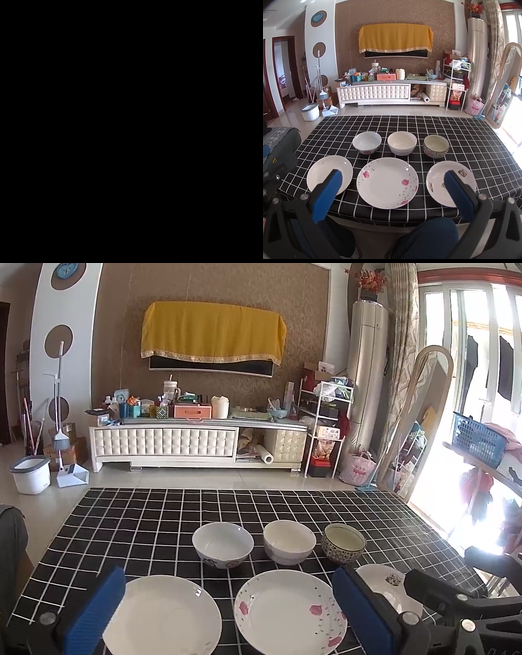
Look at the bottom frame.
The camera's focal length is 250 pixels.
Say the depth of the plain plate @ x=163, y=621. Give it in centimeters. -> about 33.6 cm
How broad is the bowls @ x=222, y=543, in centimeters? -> about 11.6 cm
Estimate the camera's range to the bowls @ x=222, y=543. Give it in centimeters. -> about 49.9 cm
